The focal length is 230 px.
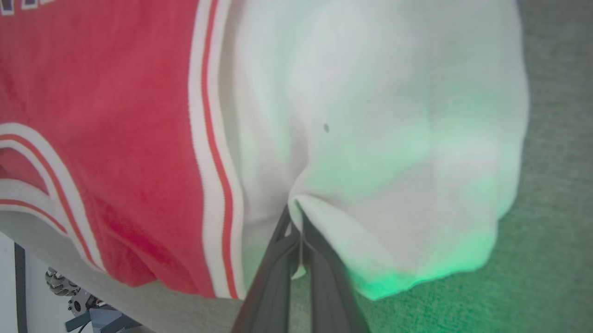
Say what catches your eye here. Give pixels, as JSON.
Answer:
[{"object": "fabric", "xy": [370, 138]}]

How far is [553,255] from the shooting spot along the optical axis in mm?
61
